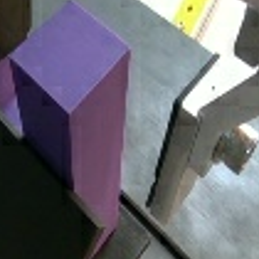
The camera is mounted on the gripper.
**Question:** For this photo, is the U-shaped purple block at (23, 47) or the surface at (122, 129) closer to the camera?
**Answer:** the U-shaped purple block at (23, 47)

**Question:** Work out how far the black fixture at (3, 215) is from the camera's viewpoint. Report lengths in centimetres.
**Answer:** ~15 cm

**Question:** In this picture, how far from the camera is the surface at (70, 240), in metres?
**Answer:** ~0.14 m

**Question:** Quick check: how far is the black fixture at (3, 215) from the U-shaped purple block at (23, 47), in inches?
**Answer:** ~2 in

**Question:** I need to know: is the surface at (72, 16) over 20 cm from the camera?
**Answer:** no

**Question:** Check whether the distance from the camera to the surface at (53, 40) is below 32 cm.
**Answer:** yes

